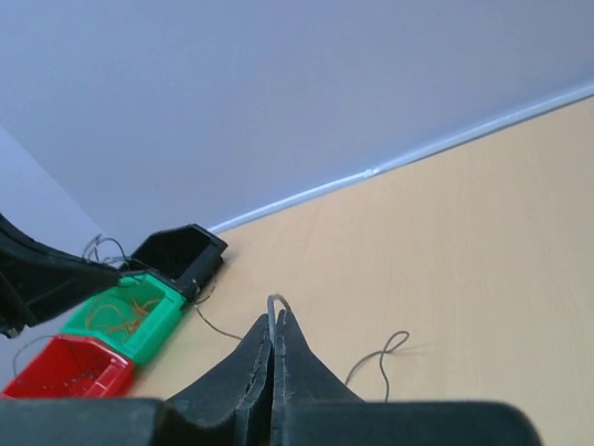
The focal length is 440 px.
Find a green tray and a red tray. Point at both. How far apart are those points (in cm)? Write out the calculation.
Green tray: pixel (109, 317), depth ≈ 73.3 cm
Red tray: pixel (75, 367), depth ≈ 68.3 cm
Offset across the image ≈ 8.0 cm
Depth offset = 73.3 − 68.3 = 5.0 cm
Total distance = √(offset across the image² + depth offset²) = √(8.0² + 5.0²) = 9.4 cm
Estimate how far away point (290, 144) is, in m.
0.735
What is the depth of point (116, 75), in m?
0.727
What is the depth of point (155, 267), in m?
0.806
